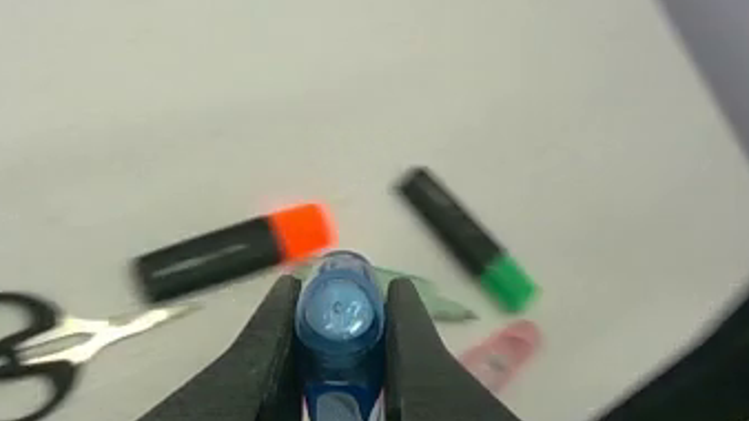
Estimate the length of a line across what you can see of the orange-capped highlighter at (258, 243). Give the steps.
True span ≈ 10.5 cm
Endpoints: (140, 281), (329, 222)
Span in pixels = √((329 - 140)² + (281 - 222)²) = 198 px
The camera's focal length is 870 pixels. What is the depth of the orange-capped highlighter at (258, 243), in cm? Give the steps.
Distance from the camera = focal length · true span / span in pixels = 870 · 10.5 / 198 = 46.1 cm
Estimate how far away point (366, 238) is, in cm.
49.4
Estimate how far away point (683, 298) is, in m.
0.616
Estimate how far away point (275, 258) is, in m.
0.442
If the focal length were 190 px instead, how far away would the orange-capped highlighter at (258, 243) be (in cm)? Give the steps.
Distance from the camera = focal length · true span / span in pixels = 190 · 10.5 / 198 = 10.1 cm
